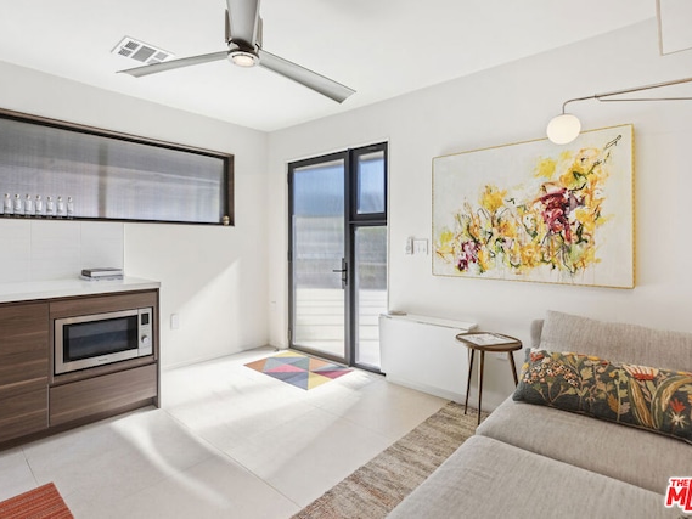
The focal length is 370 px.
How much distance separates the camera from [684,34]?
1.66 meters

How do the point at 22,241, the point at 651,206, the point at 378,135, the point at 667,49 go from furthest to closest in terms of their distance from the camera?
the point at 378,135 → the point at 22,241 → the point at 651,206 → the point at 667,49

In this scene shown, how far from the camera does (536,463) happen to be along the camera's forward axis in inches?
57.2

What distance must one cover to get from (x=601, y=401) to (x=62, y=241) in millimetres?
3803

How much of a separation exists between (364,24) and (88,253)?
282cm

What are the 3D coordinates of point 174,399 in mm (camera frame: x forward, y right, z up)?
(3046, -1418, -1152)

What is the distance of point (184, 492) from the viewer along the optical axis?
76.2 inches

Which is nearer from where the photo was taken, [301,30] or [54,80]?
[301,30]

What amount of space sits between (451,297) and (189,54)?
2.74 metres

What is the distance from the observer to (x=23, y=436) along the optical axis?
2.32 metres

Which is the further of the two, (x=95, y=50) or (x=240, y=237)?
(x=240, y=237)

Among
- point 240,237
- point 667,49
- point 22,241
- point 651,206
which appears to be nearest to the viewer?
point 667,49

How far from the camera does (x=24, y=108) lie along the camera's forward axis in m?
2.82

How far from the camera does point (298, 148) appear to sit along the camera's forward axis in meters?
4.28

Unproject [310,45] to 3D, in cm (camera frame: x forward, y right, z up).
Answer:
(255, -24, 146)

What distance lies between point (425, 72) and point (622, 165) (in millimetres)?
1531

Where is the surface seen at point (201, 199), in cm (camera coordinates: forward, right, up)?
(409, -160, 66)

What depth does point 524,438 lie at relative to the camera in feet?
5.51

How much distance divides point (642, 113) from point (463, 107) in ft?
3.84

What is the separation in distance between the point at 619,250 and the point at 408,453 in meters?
1.82

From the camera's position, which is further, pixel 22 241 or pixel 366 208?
pixel 366 208

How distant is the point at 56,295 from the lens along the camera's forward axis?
2396 millimetres

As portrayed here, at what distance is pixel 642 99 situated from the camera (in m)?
2.32
